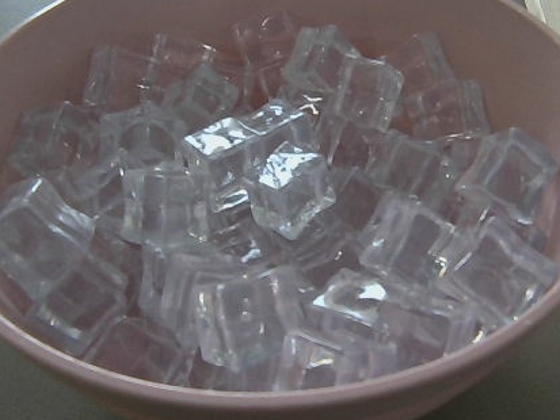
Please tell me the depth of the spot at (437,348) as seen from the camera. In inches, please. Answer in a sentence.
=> In camera coordinates, the spot at (437,348) has a depth of 6.4 inches.
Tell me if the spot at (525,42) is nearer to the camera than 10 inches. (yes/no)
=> yes
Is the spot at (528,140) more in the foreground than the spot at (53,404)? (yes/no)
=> yes
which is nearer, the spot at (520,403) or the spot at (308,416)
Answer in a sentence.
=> Of the spot at (520,403) and the spot at (308,416), the shallower in depth is the spot at (308,416).
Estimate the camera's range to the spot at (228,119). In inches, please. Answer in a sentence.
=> The spot at (228,119) lies at roughly 8.9 inches from the camera.
